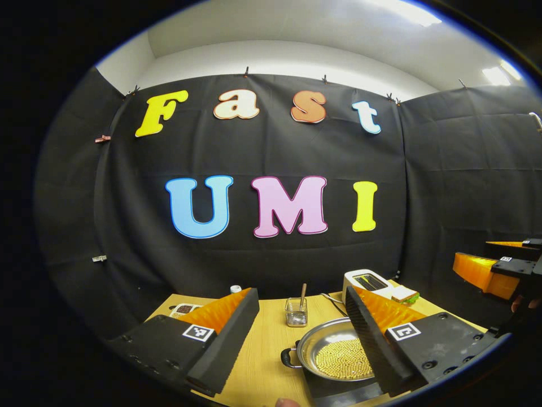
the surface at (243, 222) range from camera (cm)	84
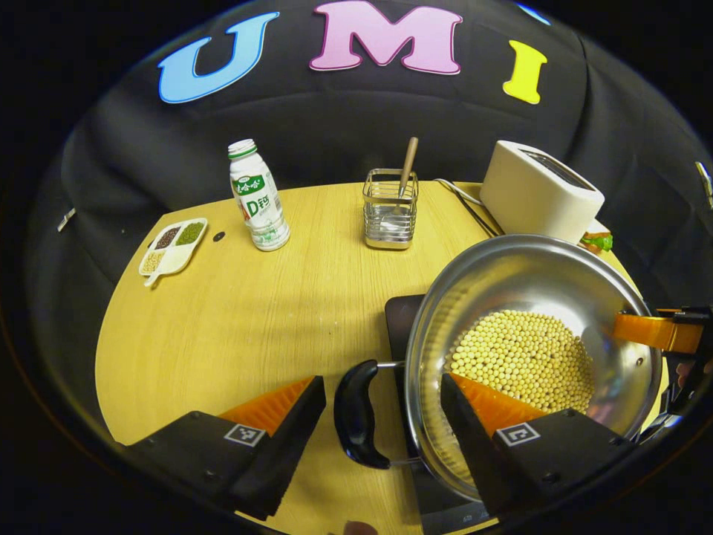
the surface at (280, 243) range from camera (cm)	38
